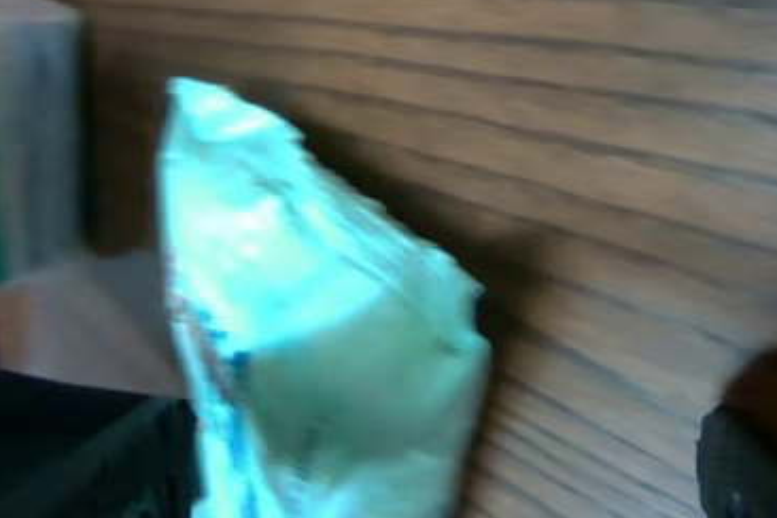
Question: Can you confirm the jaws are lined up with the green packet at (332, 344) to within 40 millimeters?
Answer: Yep

